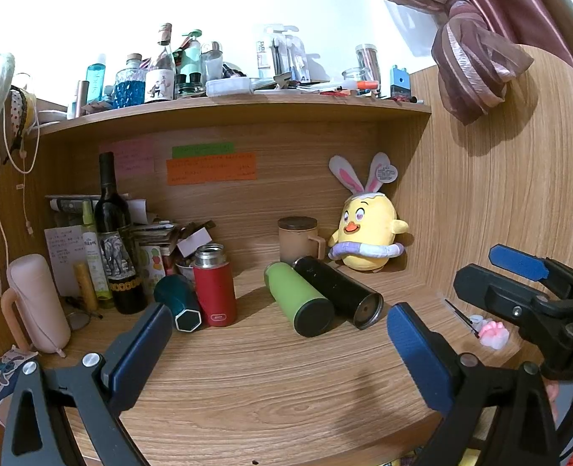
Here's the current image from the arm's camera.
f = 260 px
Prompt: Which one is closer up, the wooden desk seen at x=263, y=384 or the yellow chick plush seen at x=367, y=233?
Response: the wooden desk

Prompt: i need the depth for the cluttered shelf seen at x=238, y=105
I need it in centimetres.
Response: 34.9 cm

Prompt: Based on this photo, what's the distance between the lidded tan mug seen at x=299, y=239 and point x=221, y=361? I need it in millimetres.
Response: 313 mm

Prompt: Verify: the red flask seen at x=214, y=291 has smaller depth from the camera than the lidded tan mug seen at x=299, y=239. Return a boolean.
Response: true

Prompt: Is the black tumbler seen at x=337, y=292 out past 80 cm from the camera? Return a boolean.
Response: false

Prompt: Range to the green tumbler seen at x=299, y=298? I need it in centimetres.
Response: 37.0 cm

